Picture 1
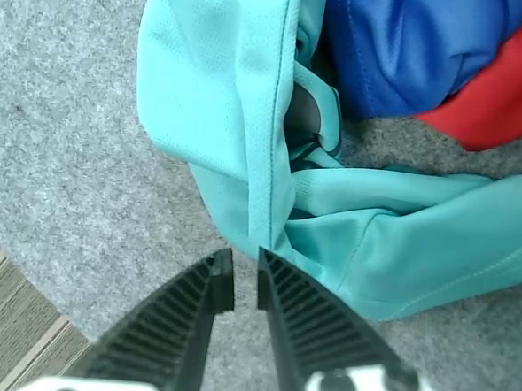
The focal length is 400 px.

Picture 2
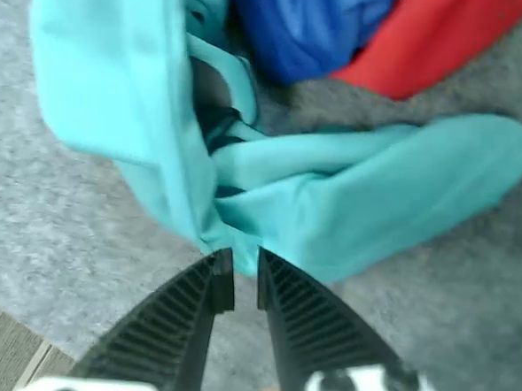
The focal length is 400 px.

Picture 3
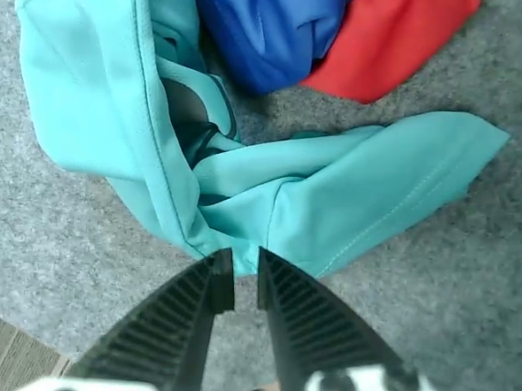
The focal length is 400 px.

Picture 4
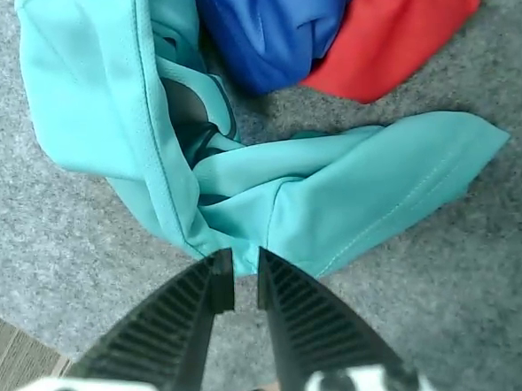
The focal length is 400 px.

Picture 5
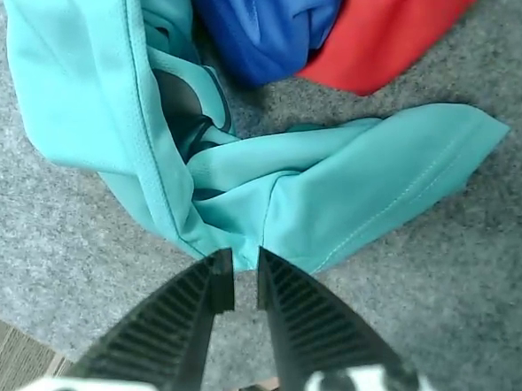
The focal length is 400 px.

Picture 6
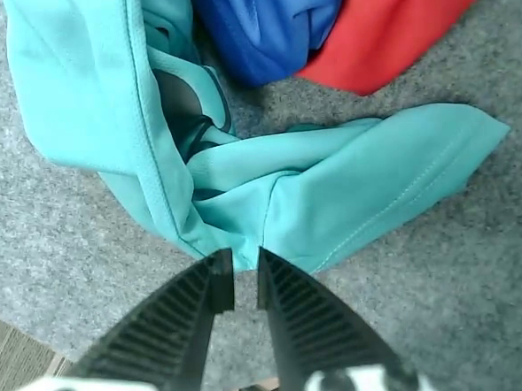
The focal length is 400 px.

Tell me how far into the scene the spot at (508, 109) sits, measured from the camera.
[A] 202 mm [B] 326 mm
[A] 202 mm
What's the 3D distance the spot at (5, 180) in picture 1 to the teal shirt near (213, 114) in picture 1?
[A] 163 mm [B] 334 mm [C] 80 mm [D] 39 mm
[A] 163 mm
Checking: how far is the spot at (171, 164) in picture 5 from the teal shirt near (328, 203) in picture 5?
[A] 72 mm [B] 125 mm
[A] 72 mm
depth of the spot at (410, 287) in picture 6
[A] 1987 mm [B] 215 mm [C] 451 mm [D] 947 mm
[B] 215 mm
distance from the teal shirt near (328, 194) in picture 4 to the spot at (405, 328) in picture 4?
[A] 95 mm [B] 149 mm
[A] 95 mm
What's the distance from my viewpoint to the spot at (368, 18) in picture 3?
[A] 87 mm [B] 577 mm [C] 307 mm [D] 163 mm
[D] 163 mm
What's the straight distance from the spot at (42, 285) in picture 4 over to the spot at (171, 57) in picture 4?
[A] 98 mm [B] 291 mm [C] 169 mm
[C] 169 mm
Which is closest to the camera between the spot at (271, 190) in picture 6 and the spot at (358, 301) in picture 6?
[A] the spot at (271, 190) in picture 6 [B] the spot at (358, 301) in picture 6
[A] the spot at (271, 190) in picture 6
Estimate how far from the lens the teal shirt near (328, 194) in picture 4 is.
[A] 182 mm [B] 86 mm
[A] 182 mm
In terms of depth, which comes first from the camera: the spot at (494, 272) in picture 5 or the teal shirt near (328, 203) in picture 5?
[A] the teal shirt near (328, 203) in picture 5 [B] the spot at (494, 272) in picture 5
[A] the teal shirt near (328, 203) in picture 5
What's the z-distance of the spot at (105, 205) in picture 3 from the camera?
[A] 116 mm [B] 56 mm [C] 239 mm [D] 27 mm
[C] 239 mm
